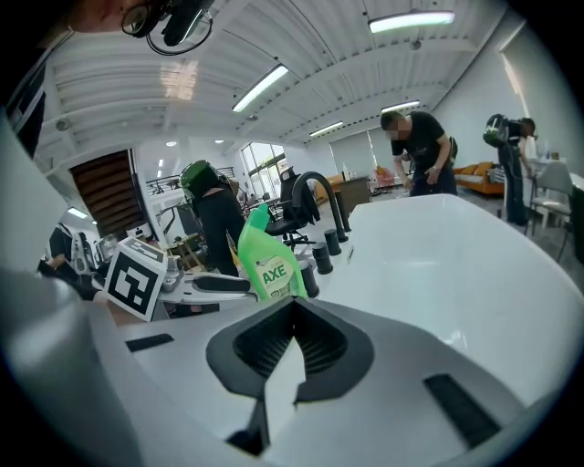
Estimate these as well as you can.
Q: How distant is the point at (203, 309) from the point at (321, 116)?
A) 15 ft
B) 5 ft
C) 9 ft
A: A)
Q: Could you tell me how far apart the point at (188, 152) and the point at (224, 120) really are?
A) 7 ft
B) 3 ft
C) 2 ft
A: B)
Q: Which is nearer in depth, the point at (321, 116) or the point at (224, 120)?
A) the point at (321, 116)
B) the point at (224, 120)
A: B)
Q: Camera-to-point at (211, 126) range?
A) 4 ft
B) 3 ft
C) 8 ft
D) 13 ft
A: C)
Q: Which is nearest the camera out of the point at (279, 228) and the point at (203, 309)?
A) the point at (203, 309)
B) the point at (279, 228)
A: A)
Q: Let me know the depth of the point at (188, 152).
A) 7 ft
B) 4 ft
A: A)
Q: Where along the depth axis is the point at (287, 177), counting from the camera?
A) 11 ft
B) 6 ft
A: B)
